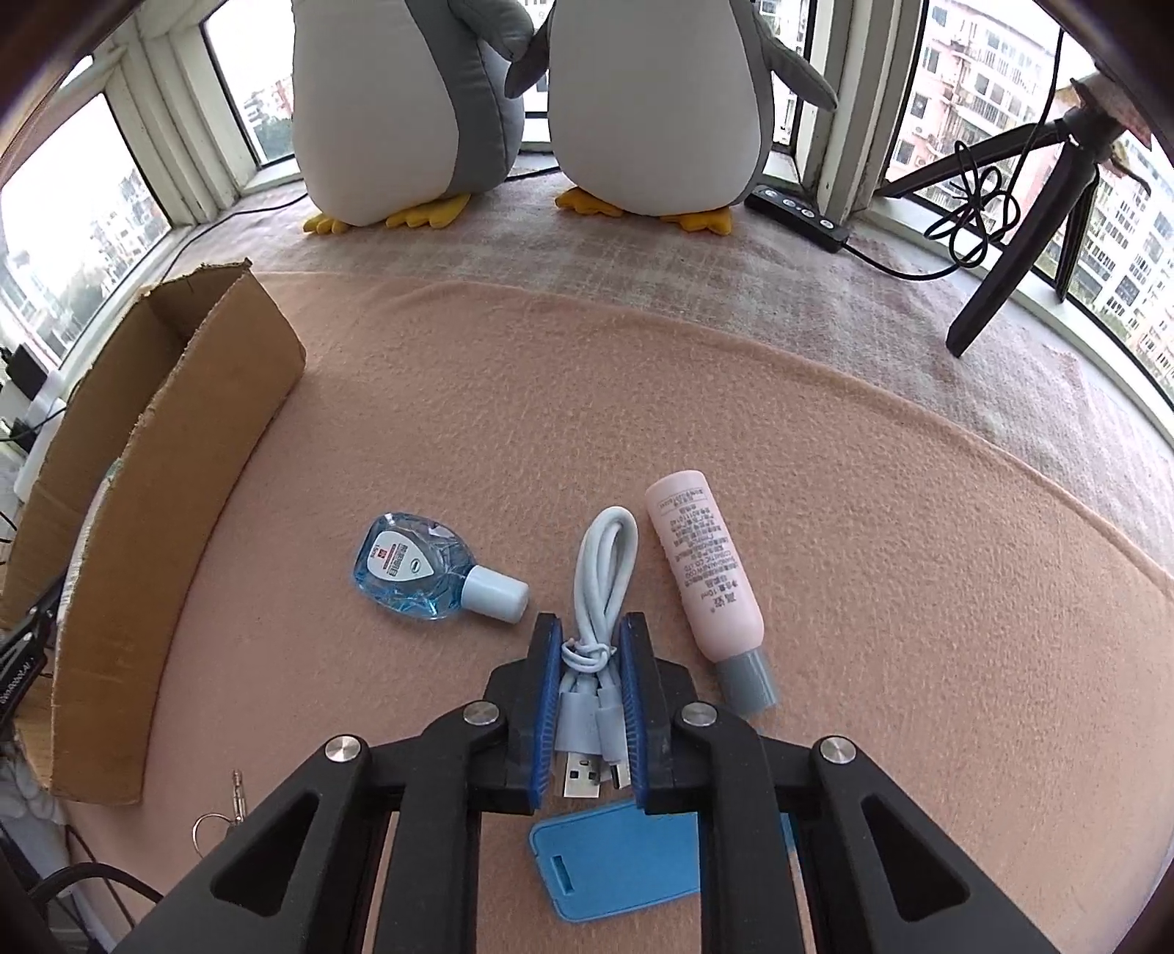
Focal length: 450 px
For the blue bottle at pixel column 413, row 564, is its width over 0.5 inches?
yes
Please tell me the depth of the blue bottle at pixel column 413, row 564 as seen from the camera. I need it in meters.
Its depth is about 0.126 meters.
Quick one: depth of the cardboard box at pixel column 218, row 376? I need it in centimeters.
Estimated at 13.1 centimeters.
